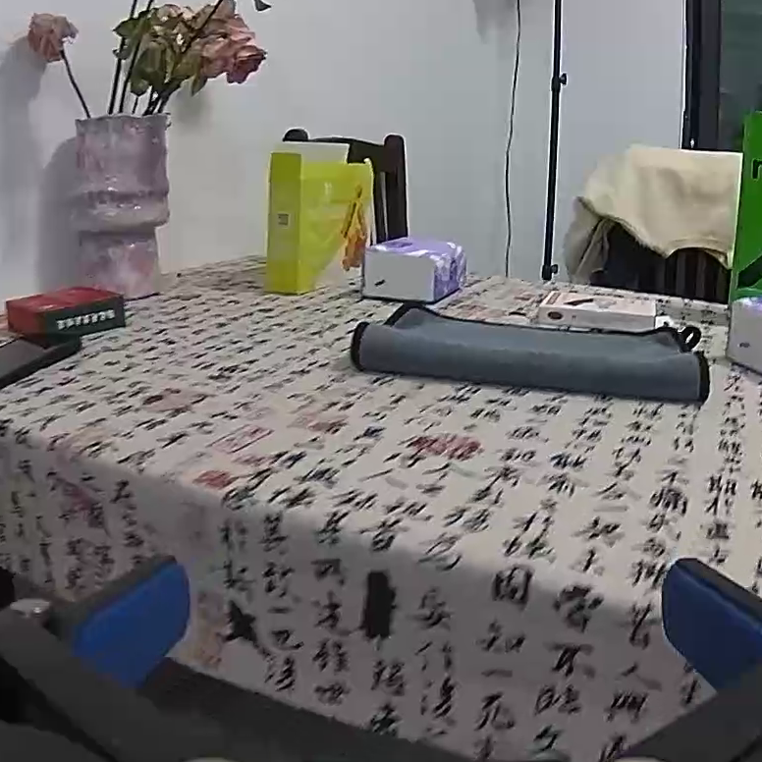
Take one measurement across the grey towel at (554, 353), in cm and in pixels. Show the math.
True size ~ 29.5 cm
Endpoints: (353, 335), (707, 367)
Apparent size = sqrt((707 - 353)**2 + (367 - 335)**2) = 355 px
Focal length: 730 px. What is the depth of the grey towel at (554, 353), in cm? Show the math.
Depth = focal length * true size / apparent size = 730 * 29.5 / 355 = 60.7 cm
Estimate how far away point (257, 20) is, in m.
1.183
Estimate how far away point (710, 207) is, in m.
1.632
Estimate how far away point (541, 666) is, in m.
0.331
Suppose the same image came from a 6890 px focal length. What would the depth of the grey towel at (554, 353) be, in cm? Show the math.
Depth = focal length * true size / apparent size = 6890 * 29.5 / 355 = 572.5 cm
